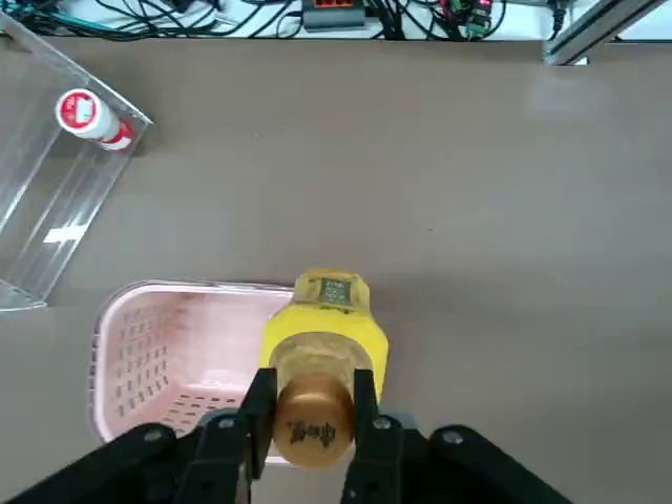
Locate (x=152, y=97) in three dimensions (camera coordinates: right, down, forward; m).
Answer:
(-0.278, -0.241, 0.607)

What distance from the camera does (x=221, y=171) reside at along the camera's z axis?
0.616 m

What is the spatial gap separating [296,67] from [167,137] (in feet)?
0.730

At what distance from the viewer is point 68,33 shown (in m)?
0.600

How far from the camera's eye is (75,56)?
0.599 metres

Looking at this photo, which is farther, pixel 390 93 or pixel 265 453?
pixel 390 93

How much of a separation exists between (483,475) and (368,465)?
2.6 centimetres

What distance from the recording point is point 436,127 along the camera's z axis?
64.0 centimetres

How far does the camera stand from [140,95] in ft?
1.988

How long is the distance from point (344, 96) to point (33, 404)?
2.160ft

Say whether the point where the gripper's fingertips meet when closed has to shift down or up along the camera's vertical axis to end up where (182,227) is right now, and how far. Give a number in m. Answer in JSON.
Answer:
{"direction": "up", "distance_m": 0.097}

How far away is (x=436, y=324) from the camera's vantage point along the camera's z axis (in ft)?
2.105

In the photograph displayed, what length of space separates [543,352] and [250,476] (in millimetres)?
655

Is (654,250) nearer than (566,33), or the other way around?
(566,33)

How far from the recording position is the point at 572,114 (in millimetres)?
656

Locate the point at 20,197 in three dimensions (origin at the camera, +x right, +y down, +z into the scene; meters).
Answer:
(-0.463, -0.087, 0.589)

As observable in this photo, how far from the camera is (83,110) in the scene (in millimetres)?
483

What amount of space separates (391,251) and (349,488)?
0.567 metres

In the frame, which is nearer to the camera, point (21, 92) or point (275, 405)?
point (275, 405)

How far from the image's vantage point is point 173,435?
10.9 cm

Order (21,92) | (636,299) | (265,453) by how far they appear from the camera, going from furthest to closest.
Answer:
(636,299)
(21,92)
(265,453)

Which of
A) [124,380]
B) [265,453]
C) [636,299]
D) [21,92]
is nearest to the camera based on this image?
[265,453]

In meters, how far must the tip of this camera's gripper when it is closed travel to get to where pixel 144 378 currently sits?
0.453

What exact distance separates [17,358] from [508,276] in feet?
2.484

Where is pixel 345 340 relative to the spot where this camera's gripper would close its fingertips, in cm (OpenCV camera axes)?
(1.2, -1.4, 2.2)

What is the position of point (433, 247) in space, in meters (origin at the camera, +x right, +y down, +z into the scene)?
(0.150, -0.017, 0.641)

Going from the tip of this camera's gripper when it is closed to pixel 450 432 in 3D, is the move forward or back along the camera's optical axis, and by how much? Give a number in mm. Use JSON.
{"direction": "back", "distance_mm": 53}
